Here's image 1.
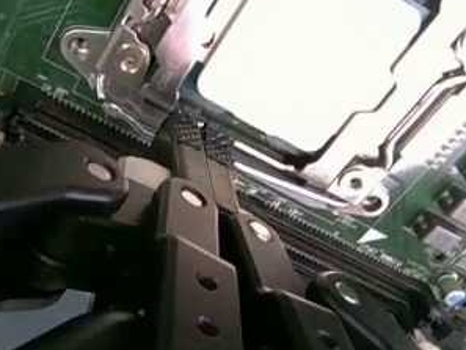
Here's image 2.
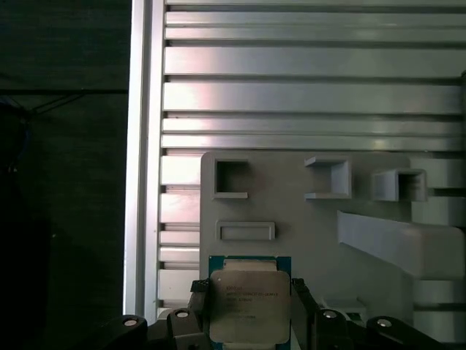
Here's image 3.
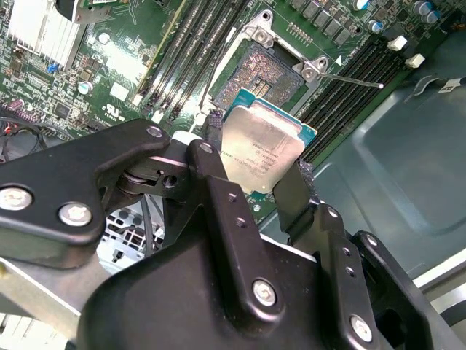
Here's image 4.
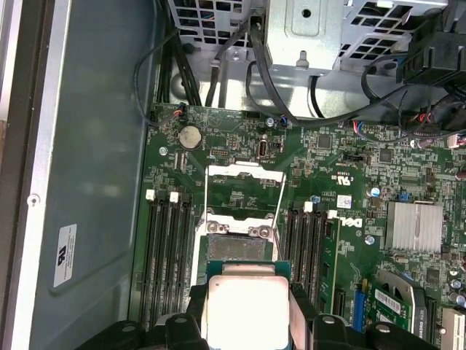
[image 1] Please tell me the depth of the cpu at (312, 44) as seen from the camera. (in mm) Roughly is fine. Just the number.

151

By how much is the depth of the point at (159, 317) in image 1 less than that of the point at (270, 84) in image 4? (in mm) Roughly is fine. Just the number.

124

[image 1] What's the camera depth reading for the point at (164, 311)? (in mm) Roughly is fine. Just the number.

81

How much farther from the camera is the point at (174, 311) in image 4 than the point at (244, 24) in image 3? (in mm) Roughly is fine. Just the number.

42

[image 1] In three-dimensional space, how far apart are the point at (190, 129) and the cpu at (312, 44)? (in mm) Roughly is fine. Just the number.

35

